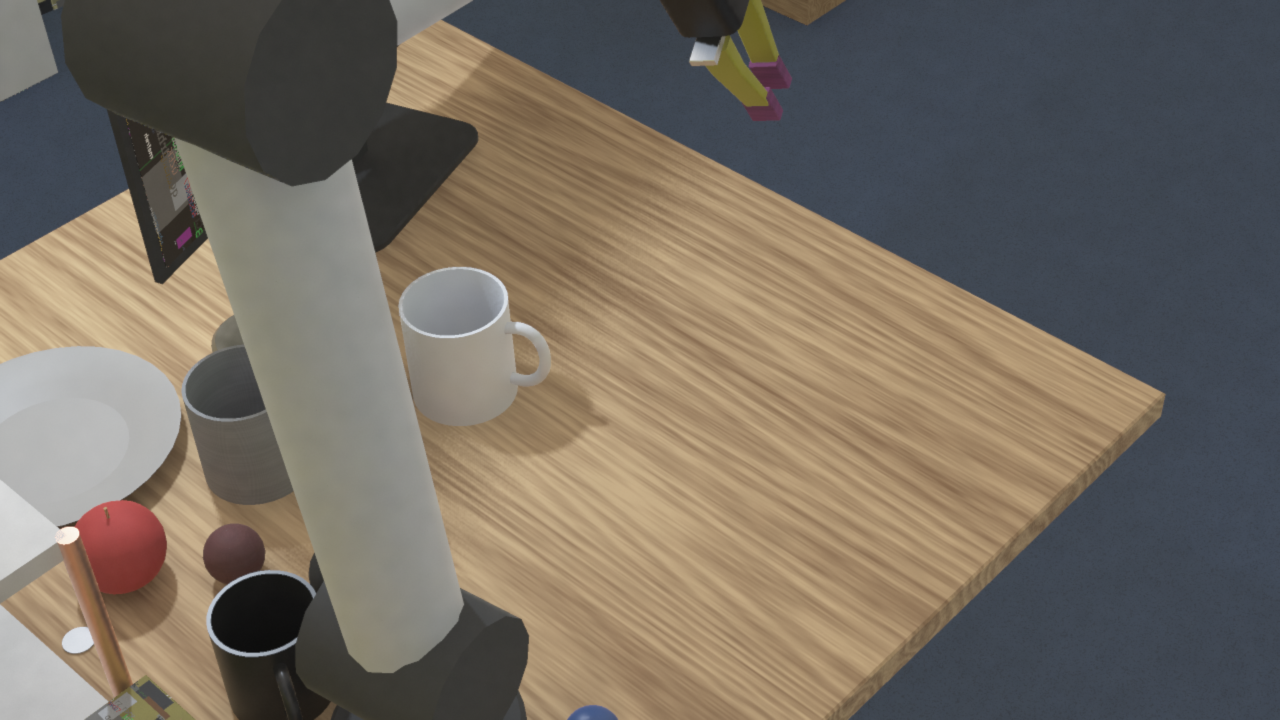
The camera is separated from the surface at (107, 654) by 1.3 meters.
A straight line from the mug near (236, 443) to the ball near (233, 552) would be 0.1 meters long.
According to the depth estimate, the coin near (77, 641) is 1.4 meters from the camera.
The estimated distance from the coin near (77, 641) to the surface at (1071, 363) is 0.8 meters.
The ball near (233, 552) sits 1.4 meters from the camera.
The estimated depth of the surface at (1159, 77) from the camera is 3.4 meters.
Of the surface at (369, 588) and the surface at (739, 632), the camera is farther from the surface at (739, 632).
